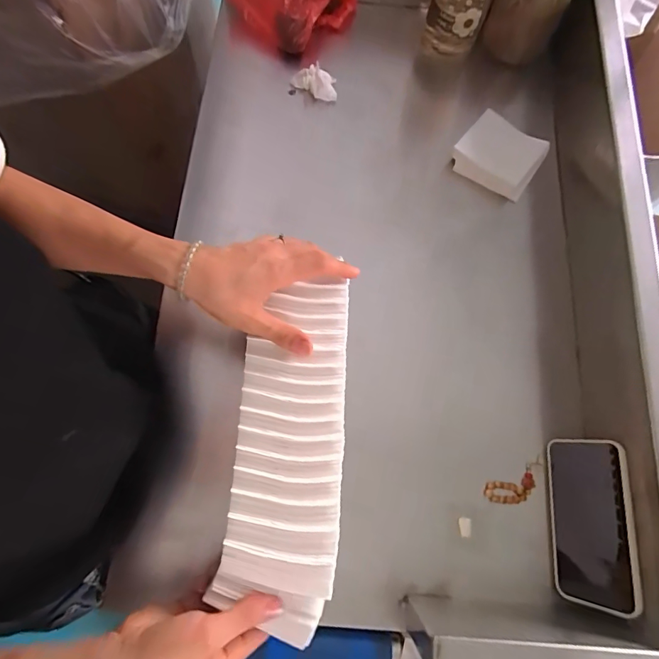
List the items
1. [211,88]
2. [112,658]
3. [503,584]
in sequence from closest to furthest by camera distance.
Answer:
[112,658], [503,584], [211,88]

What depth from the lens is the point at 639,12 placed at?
762mm

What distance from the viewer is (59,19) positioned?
752 mm

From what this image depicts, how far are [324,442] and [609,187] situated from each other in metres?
0.502

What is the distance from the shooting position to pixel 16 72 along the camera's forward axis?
0.822 metres

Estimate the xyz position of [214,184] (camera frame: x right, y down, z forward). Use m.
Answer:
(-0.155, -0.195, 0.568)

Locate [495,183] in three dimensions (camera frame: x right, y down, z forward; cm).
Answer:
(21.6, -19.0, 54.7)

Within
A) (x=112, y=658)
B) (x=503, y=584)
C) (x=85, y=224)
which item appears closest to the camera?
(x=112, y=658)

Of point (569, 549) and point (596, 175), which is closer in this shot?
point (596, 175)

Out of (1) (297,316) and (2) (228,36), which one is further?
(2) (228,36)

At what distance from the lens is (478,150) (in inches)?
21.48

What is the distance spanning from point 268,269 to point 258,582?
26.6 centimetres

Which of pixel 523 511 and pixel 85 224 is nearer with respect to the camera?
pixel 85 224

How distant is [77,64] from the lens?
820 millimetres

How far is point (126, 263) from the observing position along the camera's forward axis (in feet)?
1.195

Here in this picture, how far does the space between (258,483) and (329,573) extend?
0.094 m

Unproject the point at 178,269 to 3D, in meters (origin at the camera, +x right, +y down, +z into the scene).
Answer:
(-0.126, -0.050, 0.352)

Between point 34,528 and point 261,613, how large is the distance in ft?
0.607

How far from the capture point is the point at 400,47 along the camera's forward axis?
64.6cm

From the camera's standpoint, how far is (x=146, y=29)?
0.864 m

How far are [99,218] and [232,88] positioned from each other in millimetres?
302

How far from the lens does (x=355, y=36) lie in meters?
0.645

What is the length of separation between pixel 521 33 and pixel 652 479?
58.0 cm
